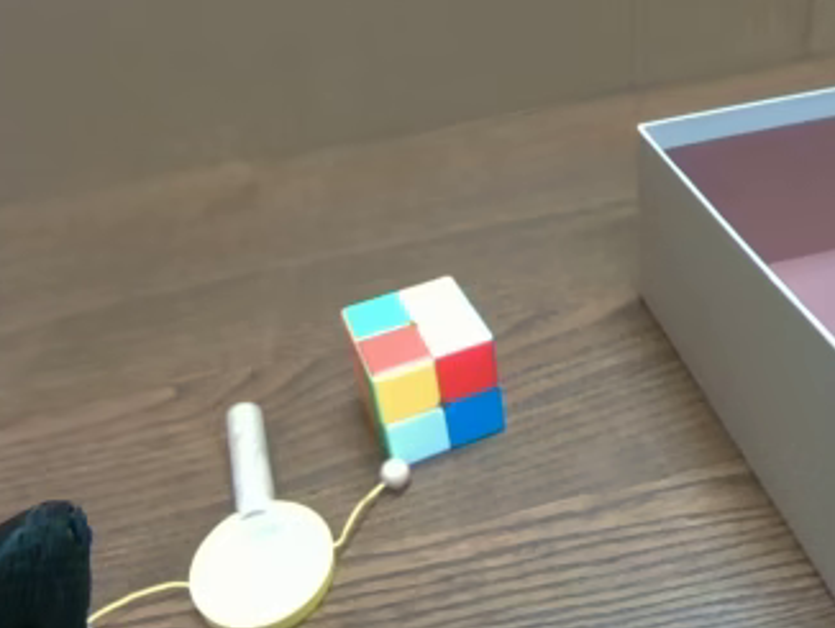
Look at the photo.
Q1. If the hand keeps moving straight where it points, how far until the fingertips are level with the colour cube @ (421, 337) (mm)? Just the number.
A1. 206

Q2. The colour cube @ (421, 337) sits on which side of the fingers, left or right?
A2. left

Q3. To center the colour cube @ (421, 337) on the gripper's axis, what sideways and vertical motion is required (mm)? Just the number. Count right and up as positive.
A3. -30, -100

